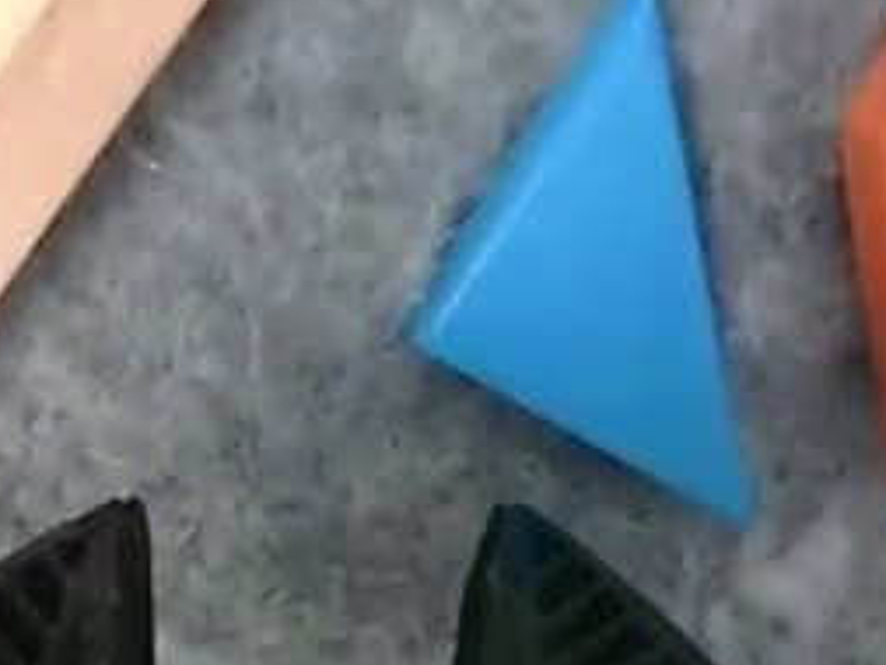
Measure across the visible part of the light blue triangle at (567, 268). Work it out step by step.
Actual size ≈ 2.4 cm
Edges: (421, 293), (708, 245)
Apparent size = sqrt((708 - 421)^2 + (293 - 245)^2) = 291 px
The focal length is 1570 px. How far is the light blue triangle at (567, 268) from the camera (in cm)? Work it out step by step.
Depth = focal length * actual size / apparent size = 1570 * 2.4 / 291 = 12.9 cm
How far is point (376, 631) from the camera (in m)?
0.14
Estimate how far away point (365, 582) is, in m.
0.14
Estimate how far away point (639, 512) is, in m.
0.14
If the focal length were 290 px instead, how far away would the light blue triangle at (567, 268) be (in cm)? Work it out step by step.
Depth = focal length * actual size / apparent size = 290 * 2.4 / 291 = 2.4 cm
